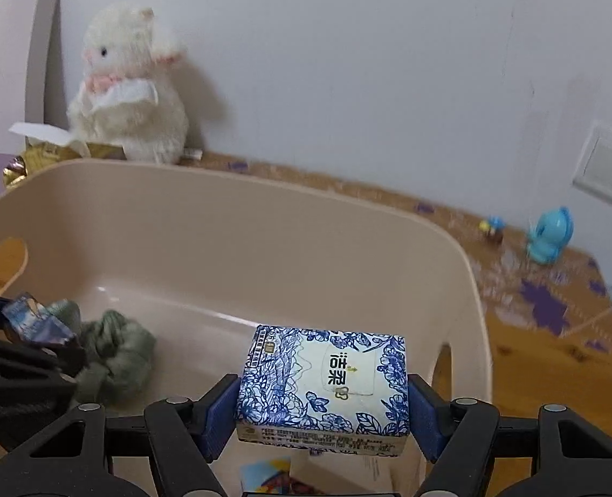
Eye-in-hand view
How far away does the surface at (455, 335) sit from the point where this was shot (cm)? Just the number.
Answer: 18.7
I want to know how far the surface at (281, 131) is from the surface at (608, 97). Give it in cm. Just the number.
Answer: 42.5
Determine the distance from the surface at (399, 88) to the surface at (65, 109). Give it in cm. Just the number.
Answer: 55.4
